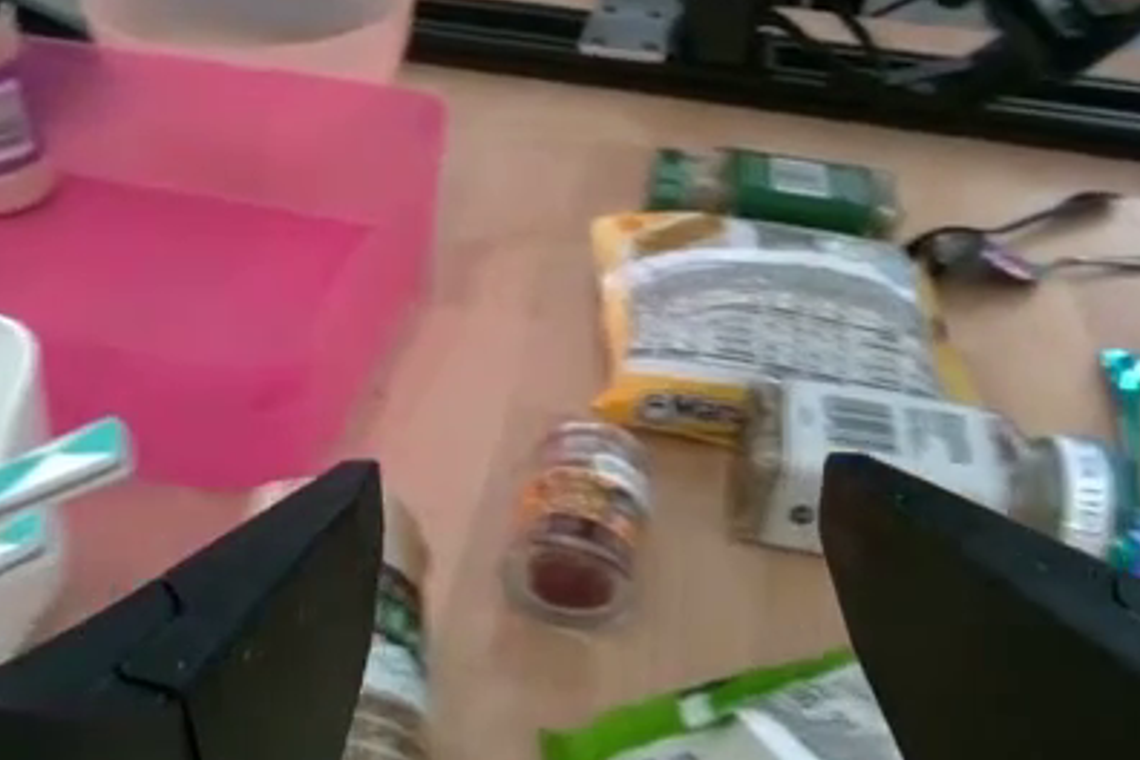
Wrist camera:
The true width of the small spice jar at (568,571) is thirty-five millimetres.
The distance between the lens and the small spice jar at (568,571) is two hundred sixty-seven millimetres.
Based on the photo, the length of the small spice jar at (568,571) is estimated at sixty-one millimetres.
